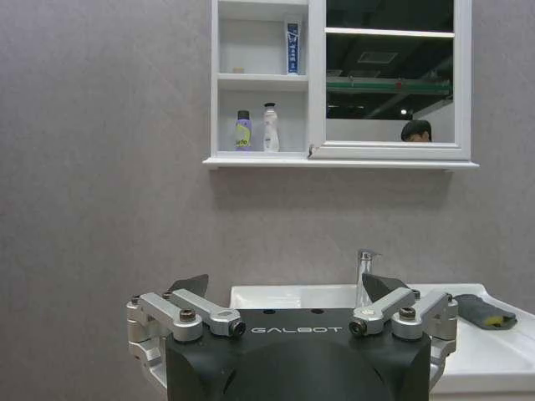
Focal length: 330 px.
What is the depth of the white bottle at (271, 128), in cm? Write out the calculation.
Actual span ~ 14.3 cm
Edge pixels: (271, 103), (271, 151)
Span in the image = 151 - 103 = 48 px
Distance = focal length * actual span / span in the image = 330 * 14.3 / 48 = 98.3 cm
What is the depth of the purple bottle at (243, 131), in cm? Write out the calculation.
Actual span ~ 11.7 cm
Edge pixels: (243, 110), (243, 150)
Span in the image = 150 - 110 = 40 px
Distance = focal length * actual span / span in the image = 330 * 11.7 / 40 = 96.5 cm
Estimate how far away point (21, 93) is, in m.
1.001
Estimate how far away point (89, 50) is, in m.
1.008
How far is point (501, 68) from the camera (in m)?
1.063
